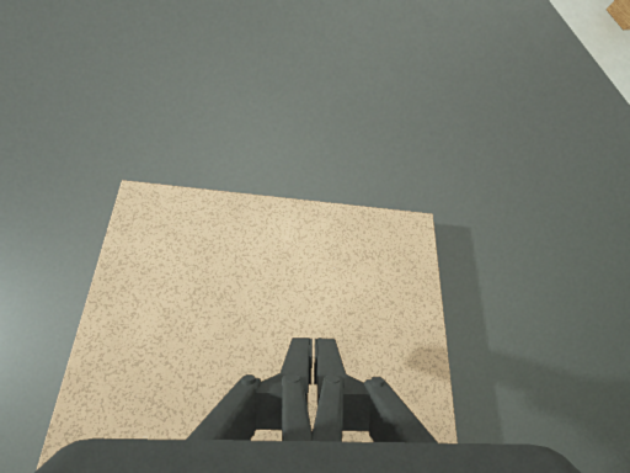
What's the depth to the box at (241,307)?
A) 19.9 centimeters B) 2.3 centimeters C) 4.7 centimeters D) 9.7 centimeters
A
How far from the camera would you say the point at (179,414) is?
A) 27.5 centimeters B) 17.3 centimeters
B
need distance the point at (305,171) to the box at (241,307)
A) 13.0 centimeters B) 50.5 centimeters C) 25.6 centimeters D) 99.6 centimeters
A
